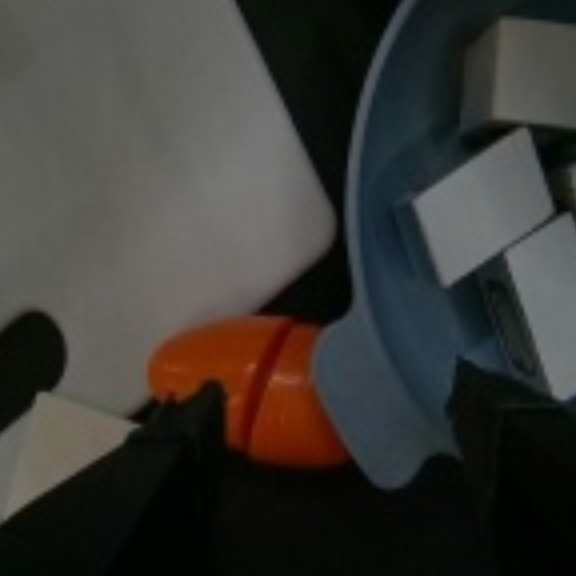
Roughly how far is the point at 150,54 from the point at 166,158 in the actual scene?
Approx. 2.5cm.

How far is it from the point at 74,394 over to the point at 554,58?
Approx. 16.4cm.

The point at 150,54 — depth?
Approx. 20.6cm.

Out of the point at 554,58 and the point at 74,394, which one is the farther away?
The point at 74,394.

